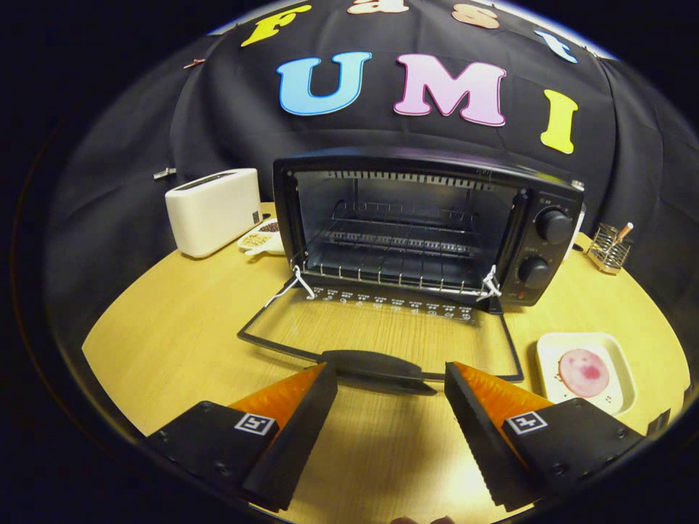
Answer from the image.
The spot at pixel [247, 359] vs the white toaster at [212, 211]: is the first one farther from the camera? Answer: no
Tell me the distance from the viewpoint to the spot at pixel [555, 362]. Report lengths in mm. Answer in a sentence. Answer: The spot at pixel [555, 362] appears at a camera distance of 163 mm.
Which is farther from the spot the photo was taken from, the spot at pixel [541, 402] or the spot at pixel [288, 292]? Answer in a sentence. Answer: Of the spot at pixel [541, 402] and the spot at pixel [288, 292], the more distant from the viewpoint is the spot at pixel [288, 292].
Is the spot at pixel [385, 311] further back in the scene than the small white dish at [261, 238]? Answer: no
Give me the direct distance from the spot at pixel [313, 121] to the white toaster at [212, 211]. Report lengths in mm. Answer in a sentence. Answer: The real-world distance between the spot at pixel [313, 121] and the white toaster at [212, 211] is approximately 469 mm.
The spot at pixel [313, 121] — depth? Report lengths in mm. Answer in a sentence. Answer: Seen from the camera, the spot at pixel [313, 121] lies at a depth of 624 mm.
From this vantage point, how far off is the spot at pixel [362, 448]? Report lengths in mm. Answer in a sentence. Answer: The range from the camera to the spot at pixel [362, 448] is 130 mm.
